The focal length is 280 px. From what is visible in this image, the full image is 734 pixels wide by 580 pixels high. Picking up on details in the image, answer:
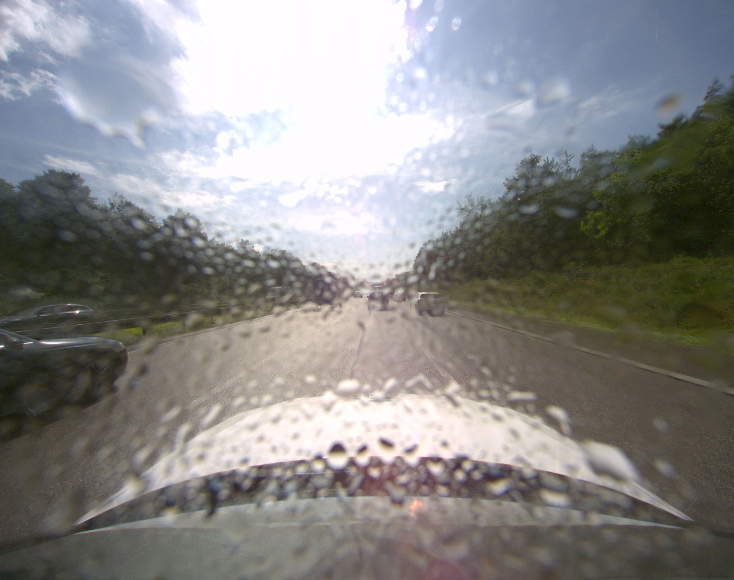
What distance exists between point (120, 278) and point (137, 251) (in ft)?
29.4

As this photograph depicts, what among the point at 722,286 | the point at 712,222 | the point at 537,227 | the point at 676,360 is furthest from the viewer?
the point at 537,227

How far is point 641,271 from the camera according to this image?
48.3 feet

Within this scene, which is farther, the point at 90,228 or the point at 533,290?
the point at 90,228

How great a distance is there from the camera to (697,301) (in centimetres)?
1025

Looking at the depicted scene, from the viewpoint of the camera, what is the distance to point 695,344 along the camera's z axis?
7.26 metres

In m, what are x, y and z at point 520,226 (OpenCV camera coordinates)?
(17.06, -7.00, 30.45)

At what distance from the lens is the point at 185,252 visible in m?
45.6

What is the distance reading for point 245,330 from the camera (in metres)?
10.9

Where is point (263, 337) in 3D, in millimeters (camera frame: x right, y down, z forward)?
(-3419, 1546, 9215)

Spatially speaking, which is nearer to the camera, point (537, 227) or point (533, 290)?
point (533, 290)

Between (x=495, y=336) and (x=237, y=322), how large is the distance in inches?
487

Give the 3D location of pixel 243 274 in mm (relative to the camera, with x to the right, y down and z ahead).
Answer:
(-33291, -4133, 75051)

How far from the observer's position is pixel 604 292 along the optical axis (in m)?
15.1

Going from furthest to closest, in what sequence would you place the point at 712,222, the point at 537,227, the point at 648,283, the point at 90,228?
the point at 90,228 > the point at 537,227 > the point at 712,222 > the point at 648,283

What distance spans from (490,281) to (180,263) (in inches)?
1921

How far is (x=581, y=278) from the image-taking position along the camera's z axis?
56.4ft

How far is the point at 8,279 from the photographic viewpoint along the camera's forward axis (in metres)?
26.9

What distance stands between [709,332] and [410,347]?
410 inches

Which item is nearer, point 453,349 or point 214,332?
point 453,349

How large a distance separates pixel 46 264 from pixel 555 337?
48.3 metres

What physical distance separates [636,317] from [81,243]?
176 ft

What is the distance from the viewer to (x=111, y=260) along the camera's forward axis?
145 feet
